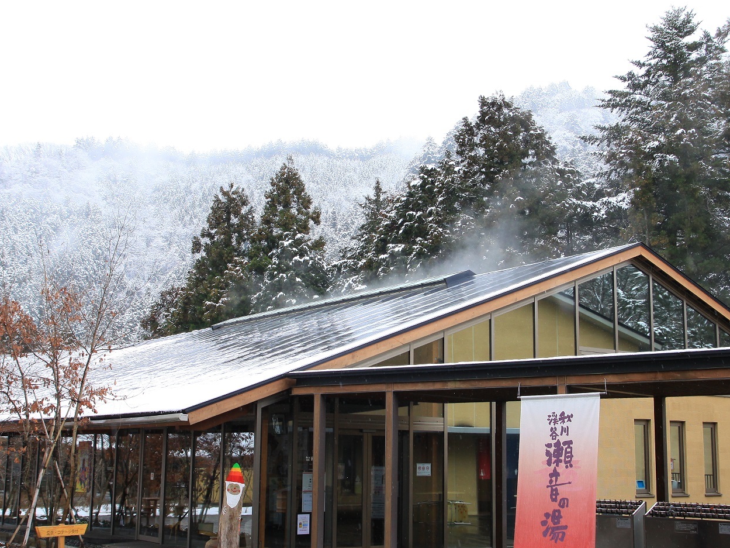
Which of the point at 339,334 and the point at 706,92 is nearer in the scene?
the point at 339,334

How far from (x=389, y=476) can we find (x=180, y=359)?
1049 cm

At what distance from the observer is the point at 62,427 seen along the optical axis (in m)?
14.3

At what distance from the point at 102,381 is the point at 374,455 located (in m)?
9.00

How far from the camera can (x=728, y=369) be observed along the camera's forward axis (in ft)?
32.2

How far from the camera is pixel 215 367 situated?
17.5m

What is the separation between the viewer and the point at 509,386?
11570mm

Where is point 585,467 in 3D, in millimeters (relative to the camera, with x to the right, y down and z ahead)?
(2563, 2250, 10093)

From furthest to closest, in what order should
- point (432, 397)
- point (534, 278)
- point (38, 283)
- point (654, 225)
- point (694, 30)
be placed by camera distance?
point (38, 283) → point (694, 30) → point (654, 225) → point (534, 278) → point (432, 397)

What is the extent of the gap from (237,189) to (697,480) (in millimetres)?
43154

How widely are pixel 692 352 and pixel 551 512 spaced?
250 centimetres

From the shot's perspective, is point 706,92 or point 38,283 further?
point 38,283

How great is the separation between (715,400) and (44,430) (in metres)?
13.4

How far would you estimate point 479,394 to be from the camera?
522 inches

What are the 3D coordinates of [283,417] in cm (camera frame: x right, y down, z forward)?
(-133, 236, 1439)

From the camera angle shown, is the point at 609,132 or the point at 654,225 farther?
the point at 609,132

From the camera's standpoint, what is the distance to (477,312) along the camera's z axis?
15.6 meters

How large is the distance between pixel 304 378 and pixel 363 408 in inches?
69.1

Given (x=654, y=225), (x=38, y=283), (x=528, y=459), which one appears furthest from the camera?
(x=38, y=283)

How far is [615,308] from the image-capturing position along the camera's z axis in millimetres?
17302

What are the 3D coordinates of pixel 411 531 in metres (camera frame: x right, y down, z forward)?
(0.80, 4.44, 15.08)

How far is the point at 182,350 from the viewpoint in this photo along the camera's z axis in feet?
81.0

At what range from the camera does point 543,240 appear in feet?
132
